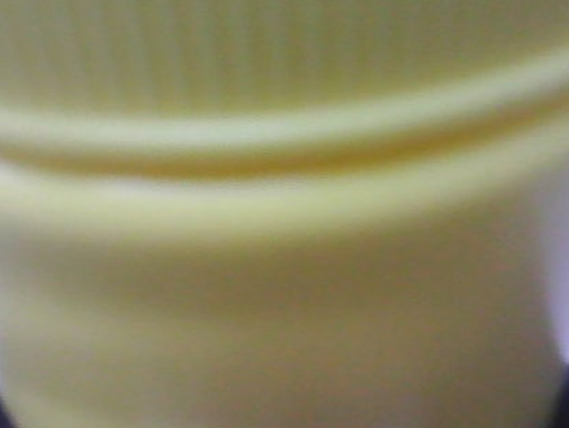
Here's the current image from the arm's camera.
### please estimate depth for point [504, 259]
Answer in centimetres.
Approximately 5.6 centimetres.

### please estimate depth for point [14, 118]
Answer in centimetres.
Approximately 5.3 centimetres.

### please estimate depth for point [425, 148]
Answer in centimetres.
Approximately 5.5 centimetres.

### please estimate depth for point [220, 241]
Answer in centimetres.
Approximately 4.6 centimetres.

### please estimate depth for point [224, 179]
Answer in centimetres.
Approximately 5.1 centimetres.

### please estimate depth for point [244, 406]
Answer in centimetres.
Approximately 4.6 centimetres.

